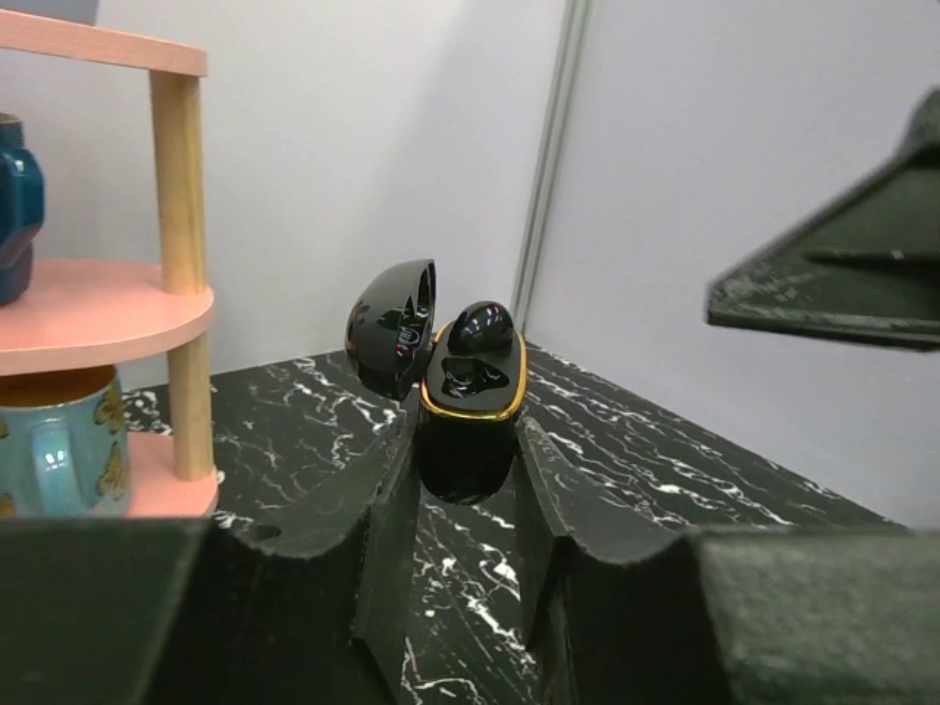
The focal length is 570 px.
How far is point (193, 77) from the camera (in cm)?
36.0
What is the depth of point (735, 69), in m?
0.734
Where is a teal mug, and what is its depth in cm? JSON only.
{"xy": [63, 426], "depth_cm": 35.6}
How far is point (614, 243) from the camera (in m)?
0.910
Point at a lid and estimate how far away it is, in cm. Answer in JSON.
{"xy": [389, 322], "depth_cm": 11.7}
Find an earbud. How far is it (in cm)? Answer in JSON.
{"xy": [481, 329], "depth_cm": 13.3}
